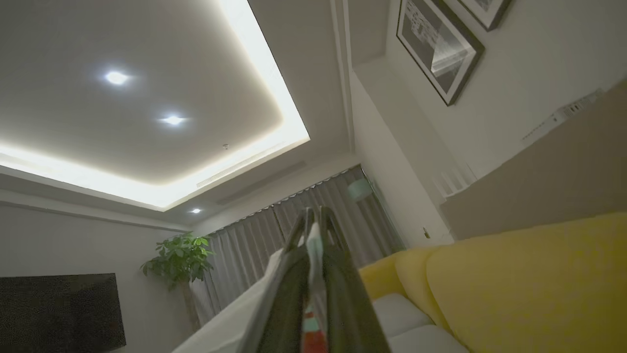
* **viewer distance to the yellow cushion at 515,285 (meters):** 0.51
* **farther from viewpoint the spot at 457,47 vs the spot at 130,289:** spot at 130,289
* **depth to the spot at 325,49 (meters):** 1.92
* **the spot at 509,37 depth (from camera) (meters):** 0.84
